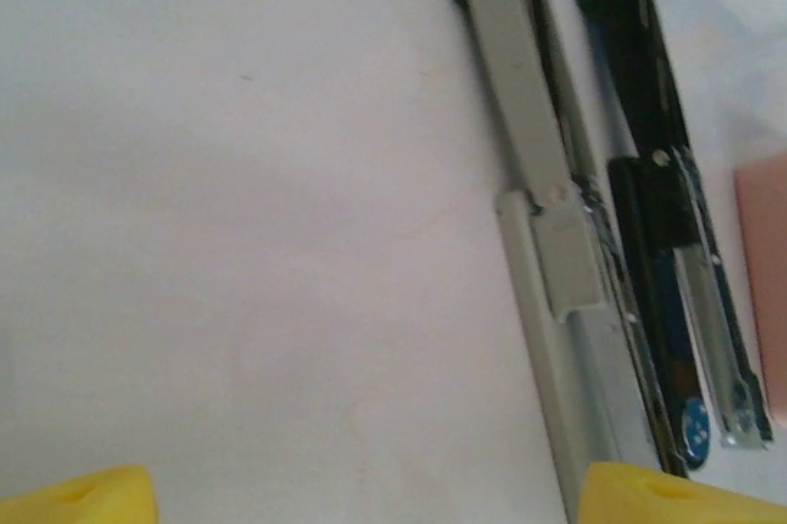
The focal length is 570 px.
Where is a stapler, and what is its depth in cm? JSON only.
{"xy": [545, 226], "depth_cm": 20.3}
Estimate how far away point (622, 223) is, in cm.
26.1
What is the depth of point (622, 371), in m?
0.20
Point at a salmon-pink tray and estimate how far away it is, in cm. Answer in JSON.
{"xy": [781, 297], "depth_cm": 33.2}
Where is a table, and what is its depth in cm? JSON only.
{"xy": [185, 226], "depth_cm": 14.0}
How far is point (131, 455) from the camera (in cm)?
12.5
